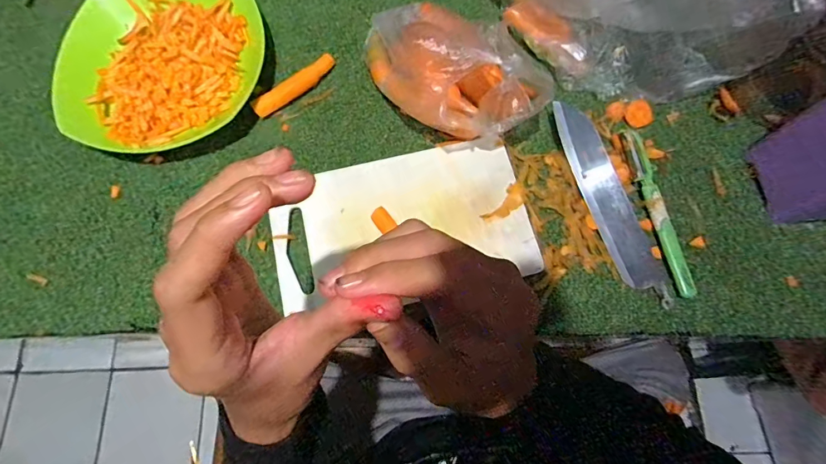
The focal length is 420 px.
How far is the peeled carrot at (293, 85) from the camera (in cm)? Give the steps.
Opposite edges: (255, 113), (335, 59)
True size ≈ 10.5 cm
Size in pixels = √((335 - 255)² + (113 - 59)²) = 97 px
Depth = focal length · true size / size in pixels = 420 · 10.5 / 97 = 45.5 cm
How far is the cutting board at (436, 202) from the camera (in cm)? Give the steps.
Opposite edges: (274, 254), (527, 212)
True size ≈ 24.8 cm
Size in pixels = √((527 - 274)² + (254 - 212)²) = 256 px
Depth = focal length · true size / size in pixels = 420 · 24.8 / 256 = 40.7 cm
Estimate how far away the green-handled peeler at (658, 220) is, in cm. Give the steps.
Opposite edges: (628, 128), (688, 298)
True size ≈ 17.5 cm
Size in pixels = √((688 - 628)² + (298 - 128)²) = 180 px
Depth = focal length · true size / size in pixels = 420 · 17.5 / 180 = 40.8 cm
